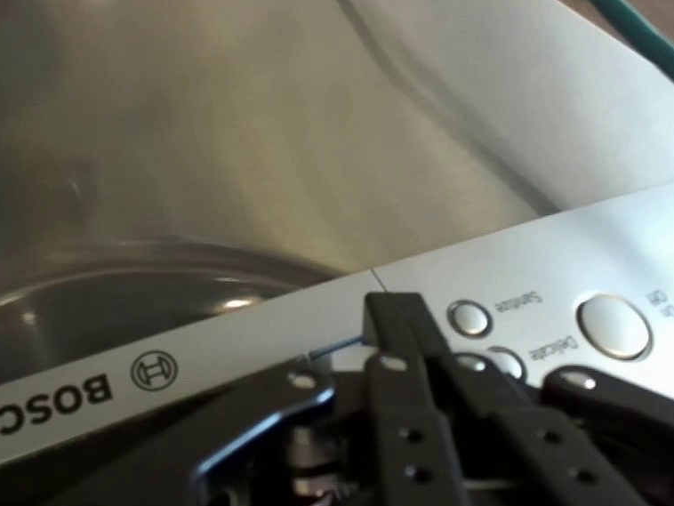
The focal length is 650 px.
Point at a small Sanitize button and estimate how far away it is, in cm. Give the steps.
Position in the image: (469, 318)
Endpoints: (447, 313), (492, 324)
Size in the image = √((492 - 447)² + (324 - 313)²) = 46 px
Actual size ≈ 1.3 cm
Distance from the camera = focal length · actual size / size in the image = 650 · 1.3 / 46 = 18.4 cm
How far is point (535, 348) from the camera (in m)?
0.179
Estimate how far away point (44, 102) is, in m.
0.260
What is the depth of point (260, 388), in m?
0.118
